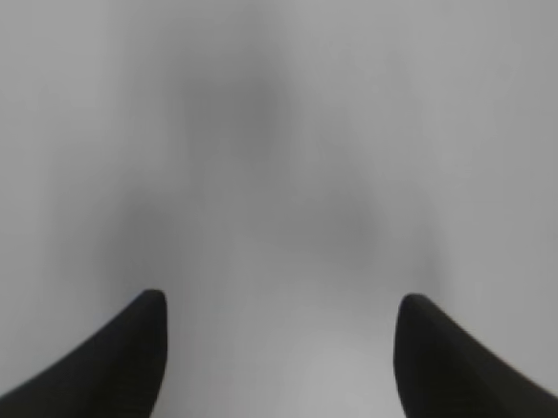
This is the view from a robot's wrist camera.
Question: Looking at this photo, what's the depth of the spot at pixel (156, 275)? Give it in centimeters. Tell me briefly.
Answer: Close to 21.6 cm.

Question: If I'm looking through this camera, how far away is the spot at pixel (323, 37)? Give it in centimeters. Tell me briefly.
Answer: Somewhere near 22.7 cm.

Question: Which sits closer to the camera, the spot at pixel (131, 412) or the spot at pixel (519, 162), in this frame? Tell me briefly.
Answer: the spot at pixel (131, 412)

Question: Please verify whether the lens is less than 10 cm from the spot at pixel (434, 192).
Answer: No

Question: Estimate the distance that separates the spot at pixel (63, 67) and the spot at pixel (131, 412). Give it in centimeters. Answer in a sentence.
Answer: The distance is about 18.9 cm.

